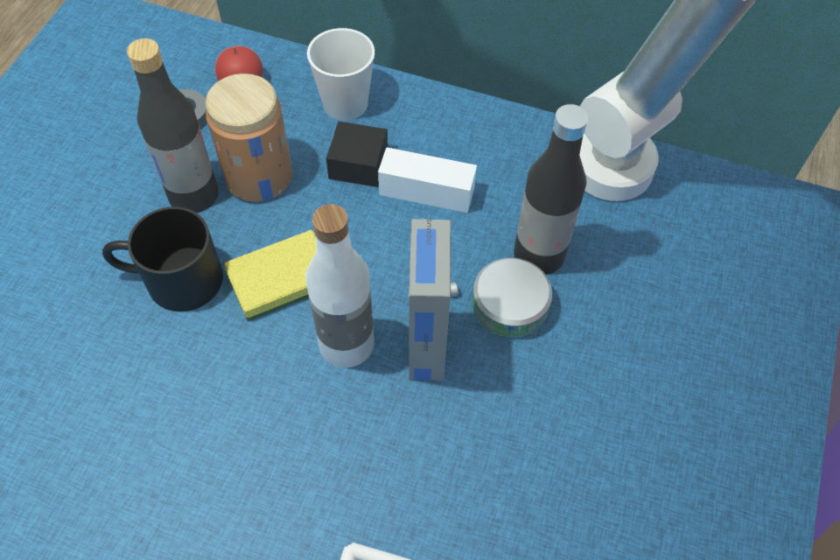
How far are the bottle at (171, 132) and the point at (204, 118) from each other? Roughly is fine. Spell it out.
Seven inches.
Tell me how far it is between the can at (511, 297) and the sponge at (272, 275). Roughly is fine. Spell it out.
Ten inches.
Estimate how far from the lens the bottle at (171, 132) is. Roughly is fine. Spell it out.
Thirty-six inches.
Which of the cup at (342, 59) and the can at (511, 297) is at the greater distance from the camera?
The cup.
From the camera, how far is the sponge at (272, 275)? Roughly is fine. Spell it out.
Thirty-seven inches.
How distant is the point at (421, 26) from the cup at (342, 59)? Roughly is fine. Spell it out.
Eighteen inches.
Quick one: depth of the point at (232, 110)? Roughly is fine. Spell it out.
Thirty-six inches.
